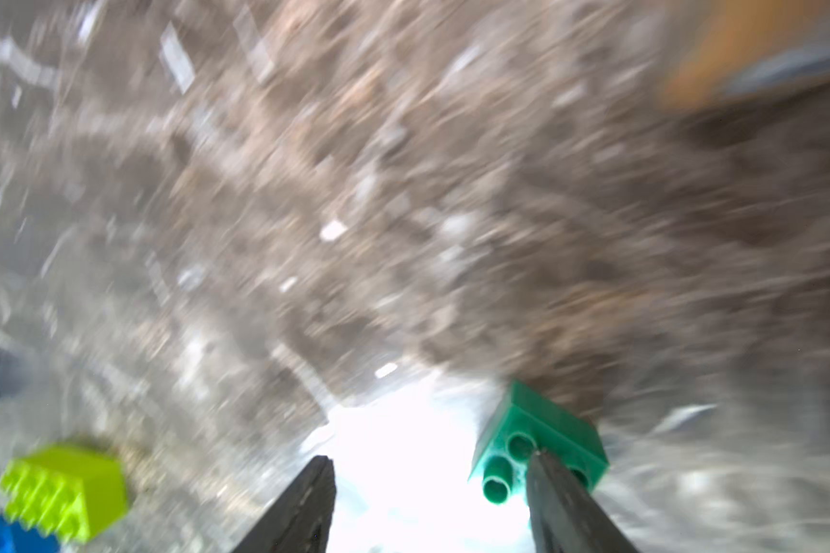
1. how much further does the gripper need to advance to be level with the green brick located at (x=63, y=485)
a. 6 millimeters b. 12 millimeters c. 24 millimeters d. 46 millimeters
d
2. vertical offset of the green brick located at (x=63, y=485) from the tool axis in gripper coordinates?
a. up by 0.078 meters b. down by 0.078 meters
b
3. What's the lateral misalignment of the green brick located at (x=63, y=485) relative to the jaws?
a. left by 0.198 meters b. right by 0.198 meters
a
